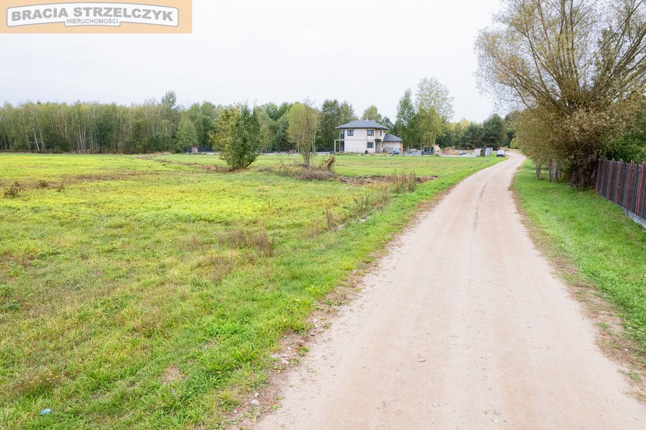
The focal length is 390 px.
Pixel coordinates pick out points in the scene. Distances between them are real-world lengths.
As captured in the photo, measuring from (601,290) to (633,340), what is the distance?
188 cm

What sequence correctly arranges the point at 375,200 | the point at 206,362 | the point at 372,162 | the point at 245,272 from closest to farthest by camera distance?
the point at 206,362 → the point at 245,272 → the point at 375,200 → the point at 372,162

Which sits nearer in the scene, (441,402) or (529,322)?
(441,402)

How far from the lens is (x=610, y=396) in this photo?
389cm

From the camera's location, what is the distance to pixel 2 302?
23.5ft

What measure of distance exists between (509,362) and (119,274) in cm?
780

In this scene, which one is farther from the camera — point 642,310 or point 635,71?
point 635,71

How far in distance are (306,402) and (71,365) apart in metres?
3.09

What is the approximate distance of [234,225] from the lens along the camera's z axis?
13.6 metres

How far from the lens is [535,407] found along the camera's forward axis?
12.2 ft

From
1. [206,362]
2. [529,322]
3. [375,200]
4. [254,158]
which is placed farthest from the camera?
[254,158]

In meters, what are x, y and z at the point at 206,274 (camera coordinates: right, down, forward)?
(-2.46, 1.25, 8.26)

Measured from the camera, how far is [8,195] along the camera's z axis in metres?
19.0

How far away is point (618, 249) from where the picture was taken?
9331 mm

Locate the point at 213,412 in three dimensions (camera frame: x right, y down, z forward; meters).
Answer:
(-1.04, 1.87, 3.72)

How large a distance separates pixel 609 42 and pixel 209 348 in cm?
2268

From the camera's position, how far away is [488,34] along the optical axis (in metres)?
21.0

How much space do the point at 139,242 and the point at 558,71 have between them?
796 inches

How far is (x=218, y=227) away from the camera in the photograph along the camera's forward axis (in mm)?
13203

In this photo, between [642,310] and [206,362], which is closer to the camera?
[206,362]

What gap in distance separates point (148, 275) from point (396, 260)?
17.6 feet

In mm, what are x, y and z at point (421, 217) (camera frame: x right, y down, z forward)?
(3411, 86, 13501)

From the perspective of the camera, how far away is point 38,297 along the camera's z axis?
7.36m
